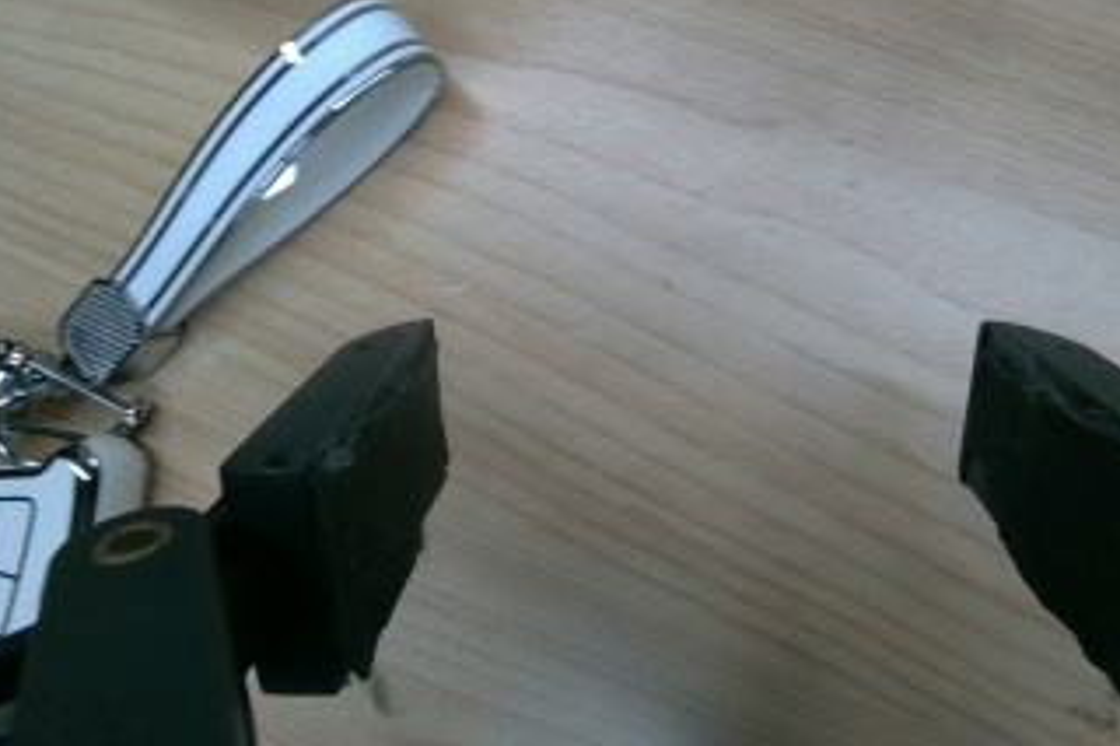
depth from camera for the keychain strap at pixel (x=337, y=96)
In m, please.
0.13 m
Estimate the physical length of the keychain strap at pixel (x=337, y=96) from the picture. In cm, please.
9 cm
